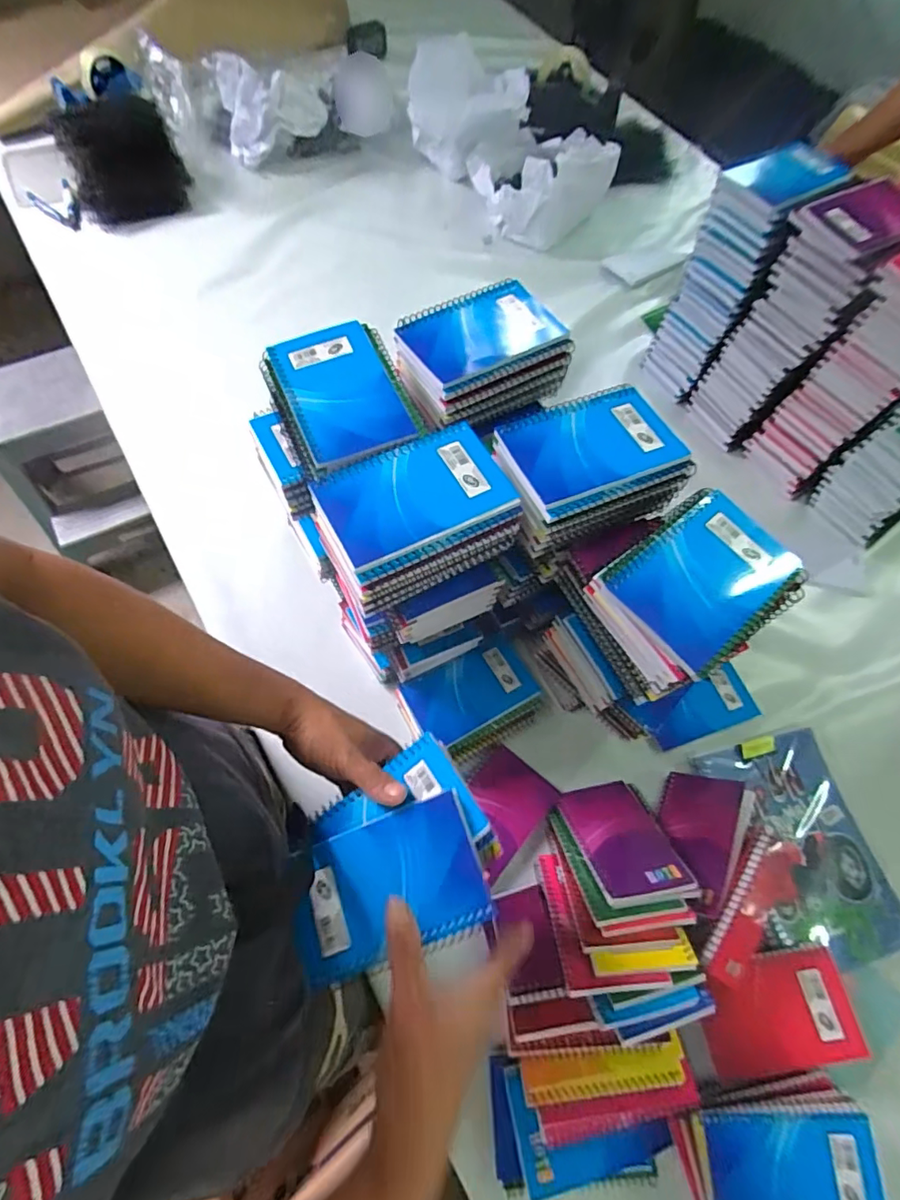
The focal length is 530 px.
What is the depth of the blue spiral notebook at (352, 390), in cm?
41.5
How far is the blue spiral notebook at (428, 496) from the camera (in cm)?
38.0
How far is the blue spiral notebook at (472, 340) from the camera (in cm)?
45.1
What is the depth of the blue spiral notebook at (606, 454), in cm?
40.7
